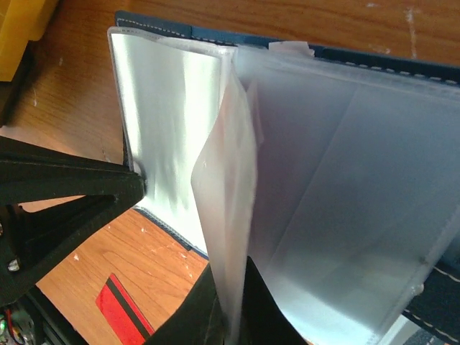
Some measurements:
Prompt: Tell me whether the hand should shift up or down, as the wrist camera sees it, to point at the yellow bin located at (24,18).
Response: up

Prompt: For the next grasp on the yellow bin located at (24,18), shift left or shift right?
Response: left

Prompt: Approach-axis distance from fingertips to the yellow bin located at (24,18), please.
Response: 82mm

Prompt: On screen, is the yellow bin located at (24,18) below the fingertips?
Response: no

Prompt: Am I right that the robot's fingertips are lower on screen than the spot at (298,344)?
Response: no

